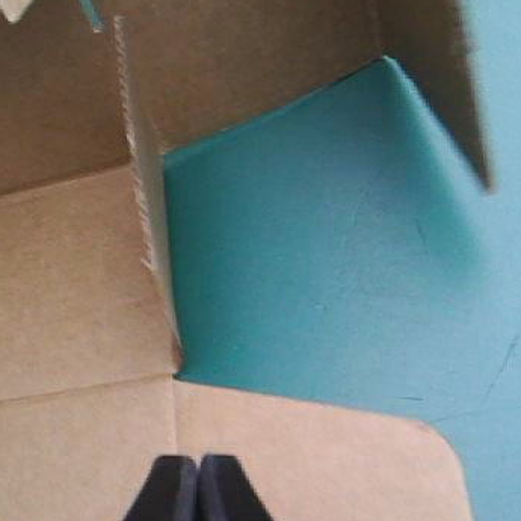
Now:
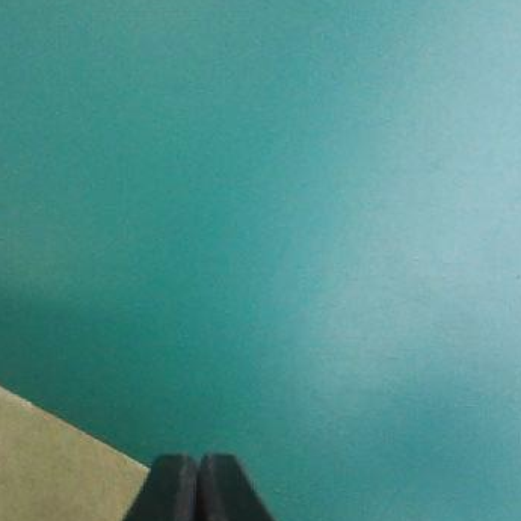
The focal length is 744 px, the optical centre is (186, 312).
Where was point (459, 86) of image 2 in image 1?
out of view
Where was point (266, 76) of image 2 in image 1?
out of view
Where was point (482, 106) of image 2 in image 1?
out of view
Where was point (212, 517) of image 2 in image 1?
on the gripper
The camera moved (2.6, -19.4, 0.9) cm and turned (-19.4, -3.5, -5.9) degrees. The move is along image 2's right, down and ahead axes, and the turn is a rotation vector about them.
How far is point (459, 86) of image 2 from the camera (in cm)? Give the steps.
In image 1: out of view, so can't triangulate
Estimated depth ≈ 25.1 cm
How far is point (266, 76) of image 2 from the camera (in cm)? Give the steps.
In image 1: out of view, so can't triangulate
Estimated depth ≈ 27.5 cm
